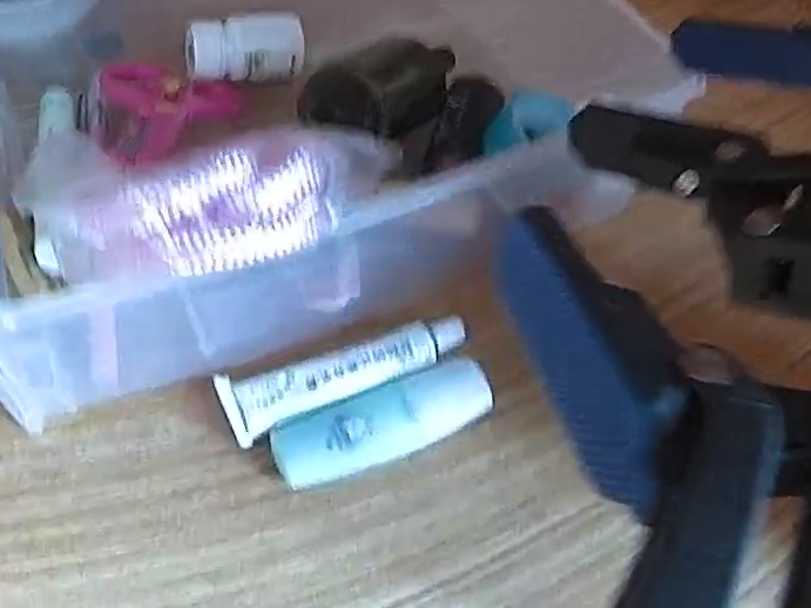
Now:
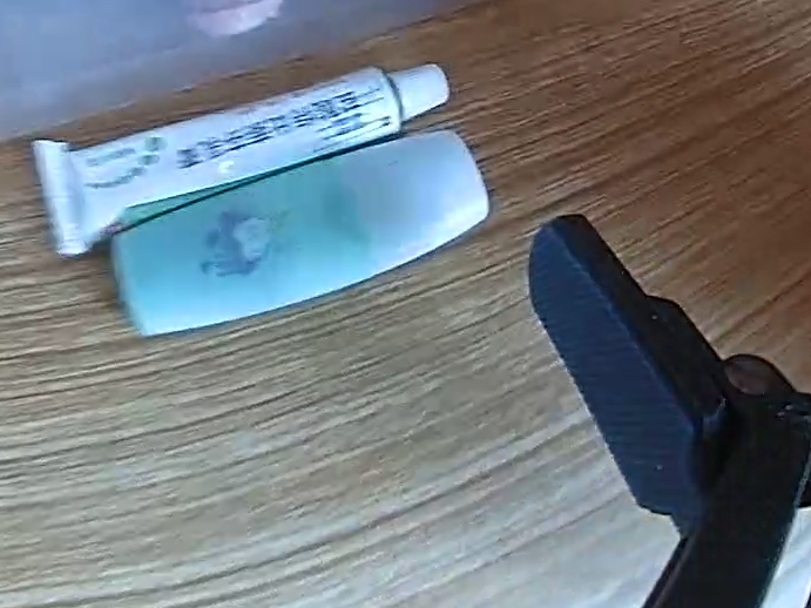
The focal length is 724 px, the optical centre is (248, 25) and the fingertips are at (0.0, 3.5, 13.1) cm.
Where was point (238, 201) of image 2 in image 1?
[345, 408]
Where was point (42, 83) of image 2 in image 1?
[210, 343]
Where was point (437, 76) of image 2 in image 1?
[457, 322]
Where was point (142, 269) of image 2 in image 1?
[290, 451]
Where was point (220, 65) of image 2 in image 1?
[320, 324]
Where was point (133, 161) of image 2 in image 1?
[277, 388]
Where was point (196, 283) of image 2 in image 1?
[324, 456]
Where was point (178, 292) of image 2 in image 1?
[313, 463]
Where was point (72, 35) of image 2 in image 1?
[242, 318]
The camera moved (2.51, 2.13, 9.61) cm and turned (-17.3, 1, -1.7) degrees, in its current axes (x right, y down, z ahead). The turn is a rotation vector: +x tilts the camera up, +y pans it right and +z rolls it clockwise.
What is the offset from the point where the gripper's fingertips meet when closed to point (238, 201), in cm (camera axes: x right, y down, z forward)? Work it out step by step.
In image 1: (345, 408)
Lens distortion: too large to triangulate
Depth ~ 13.2 cm
Right of the camera = (x - centre x) * depth / focal length = (238 - 248) * 13.2 / 724 = -0.2 cm
Down from the camera = (y - centre y) * depth / focal length = (201 - 25) * 13.2 / 724 = 3.2 cm
From the fingertips = (right, down, depth) - fingertips = (-0.2, 3.2, 13.2) - (0.0, 3.5, 13.1) = (-0.2, -0.3, 0.1) cm
Is that point where the fingertips would close? yes
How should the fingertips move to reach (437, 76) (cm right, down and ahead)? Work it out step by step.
In image 1: (457, 322)
Lens distortion: too large to triangulate
Depth ~ 14.9 cm
Right of the camera = (x - centre x) * depth / focal length = (437 - 248) * 14.9 / 724 = 3.9 cm
Down from the camera = (y - centre y) * depth / focal length = (76 - 25) * 14.9 / 724 = 1.0 cm
From the fingertips = (right, down, depth) - fingertips = (3.9, 1.0, 14.9) - (0.0, 3.5, 13.1) = (3.9, -2.5, 1.8) cm
Is that point where the fingertips would close? no
